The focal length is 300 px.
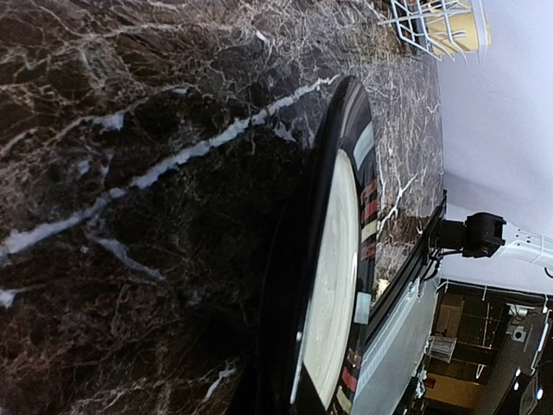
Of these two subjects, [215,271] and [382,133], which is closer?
[215,271]

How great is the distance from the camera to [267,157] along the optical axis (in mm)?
155

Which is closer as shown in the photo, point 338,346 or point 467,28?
point 338,346

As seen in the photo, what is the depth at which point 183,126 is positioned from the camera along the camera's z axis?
11.5cm

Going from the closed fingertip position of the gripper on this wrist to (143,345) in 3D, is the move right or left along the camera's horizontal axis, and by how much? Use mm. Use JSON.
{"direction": "left", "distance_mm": 55}

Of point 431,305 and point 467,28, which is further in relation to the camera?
point 431,305

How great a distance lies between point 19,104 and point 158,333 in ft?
0.336

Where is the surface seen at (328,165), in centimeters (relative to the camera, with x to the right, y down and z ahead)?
(1.6, -1.2, 7.8)

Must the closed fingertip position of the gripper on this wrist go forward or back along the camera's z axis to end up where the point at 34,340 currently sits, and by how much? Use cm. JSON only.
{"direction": "back", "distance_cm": 2.0}

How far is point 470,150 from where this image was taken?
647 millimetres

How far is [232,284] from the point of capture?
0.472 ft

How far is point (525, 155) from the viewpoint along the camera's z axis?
0.546 meters

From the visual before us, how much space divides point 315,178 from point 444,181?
80.2 cm

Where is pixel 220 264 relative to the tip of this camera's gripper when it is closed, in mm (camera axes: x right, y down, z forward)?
(-25, -28, 45)

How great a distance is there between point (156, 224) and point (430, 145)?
0.537m

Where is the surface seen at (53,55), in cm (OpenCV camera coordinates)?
(-7.1, -5.0, 7.0)

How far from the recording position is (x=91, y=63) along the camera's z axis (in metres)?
0.081

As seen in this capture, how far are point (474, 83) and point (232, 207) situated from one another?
2.534ft

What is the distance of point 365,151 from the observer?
18.6 cm

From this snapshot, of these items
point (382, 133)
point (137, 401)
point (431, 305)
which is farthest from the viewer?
point (431, 305)

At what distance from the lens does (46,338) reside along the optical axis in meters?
0.076

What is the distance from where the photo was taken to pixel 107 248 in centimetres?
9.5

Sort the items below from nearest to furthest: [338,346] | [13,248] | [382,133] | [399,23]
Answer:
[13,248], [338,346], [382,133], [399,23]

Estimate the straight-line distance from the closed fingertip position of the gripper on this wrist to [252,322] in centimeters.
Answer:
6.7

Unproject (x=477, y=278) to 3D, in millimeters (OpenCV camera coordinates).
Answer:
(606, 204, 702)

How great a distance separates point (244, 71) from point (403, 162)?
0.284 meters

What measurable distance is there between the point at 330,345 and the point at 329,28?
229 mm
